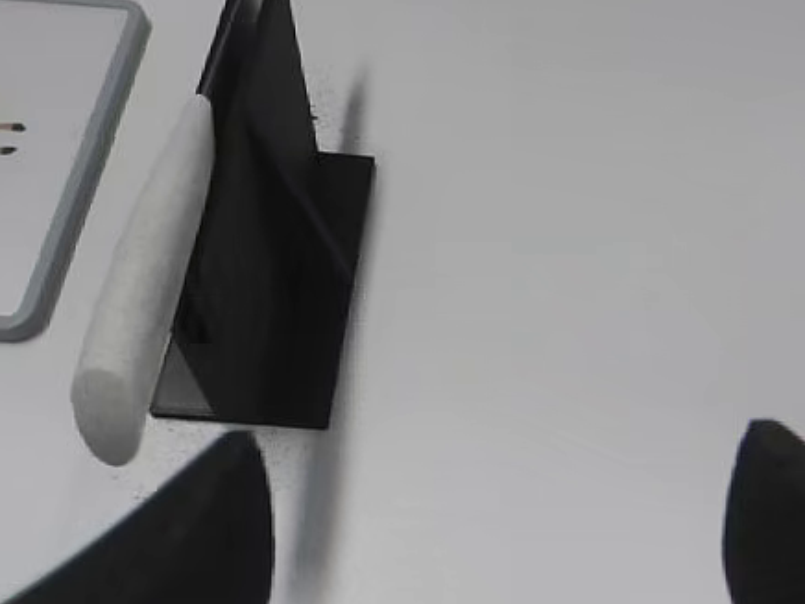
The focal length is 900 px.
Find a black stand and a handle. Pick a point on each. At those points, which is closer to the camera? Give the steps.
Black stand: at (259, 333), depth ~ 38.4 cm
Handle: at (124, 348), depth ~ 25.8 cm
Compare the depths: 25.8 < 38.4
Closer: handle
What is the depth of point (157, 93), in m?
0.500
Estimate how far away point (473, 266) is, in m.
0.453
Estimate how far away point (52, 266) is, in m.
0.432
